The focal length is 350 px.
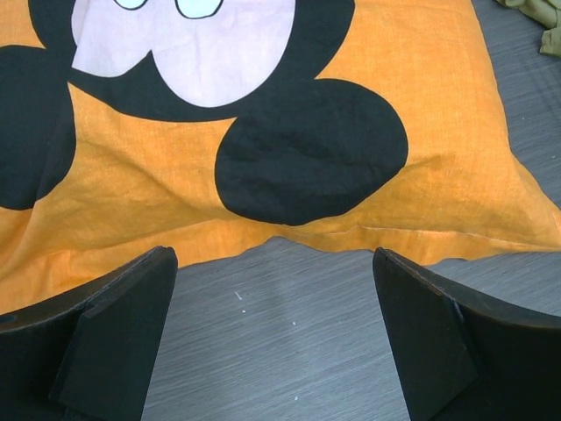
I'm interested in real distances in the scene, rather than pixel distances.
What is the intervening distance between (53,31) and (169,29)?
3.61 inches

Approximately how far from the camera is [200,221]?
34.8 cm

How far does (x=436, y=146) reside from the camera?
0.945 ft

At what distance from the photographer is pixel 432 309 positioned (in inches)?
3.71

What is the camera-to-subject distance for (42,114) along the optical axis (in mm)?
256

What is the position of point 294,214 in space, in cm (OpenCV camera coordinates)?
(1.1, 0.2, 31.0)

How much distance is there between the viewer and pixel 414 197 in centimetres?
31.6

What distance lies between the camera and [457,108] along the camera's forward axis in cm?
28.9

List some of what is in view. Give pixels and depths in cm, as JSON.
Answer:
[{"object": "table", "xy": [272, 342], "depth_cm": 36.2}]

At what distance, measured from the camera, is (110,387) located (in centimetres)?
9.1

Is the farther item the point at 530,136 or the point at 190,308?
the point at 530,136

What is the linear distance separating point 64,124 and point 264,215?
169 millimetres

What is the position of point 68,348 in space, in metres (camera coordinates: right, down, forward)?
(-0.046, 0.029, 0.073)

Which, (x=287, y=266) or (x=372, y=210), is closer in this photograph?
(x=372, y=210)

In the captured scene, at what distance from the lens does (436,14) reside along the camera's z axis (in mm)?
301

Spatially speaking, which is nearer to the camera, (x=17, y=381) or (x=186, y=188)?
(x=17, y=381)

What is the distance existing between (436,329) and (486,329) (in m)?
0.022

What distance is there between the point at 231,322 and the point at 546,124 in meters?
0.483
